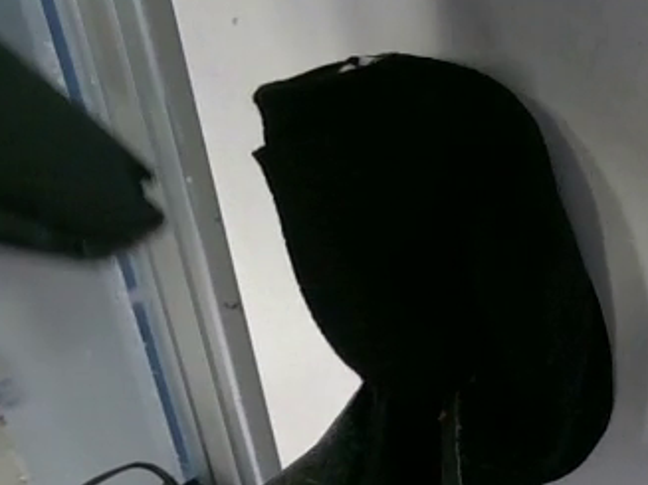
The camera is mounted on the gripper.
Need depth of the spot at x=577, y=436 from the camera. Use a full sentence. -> The estimated depth of the spot at x=577, y=436 from the camera is 0.131 m.
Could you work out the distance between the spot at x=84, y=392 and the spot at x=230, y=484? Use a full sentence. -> The distance of the spot at x=84, y=392 from the spot at x=230, y=484 is about 0.170 m.
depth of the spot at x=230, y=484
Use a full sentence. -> The camera sees the spot at x=230, y=484 at a depth of 0.306 m.
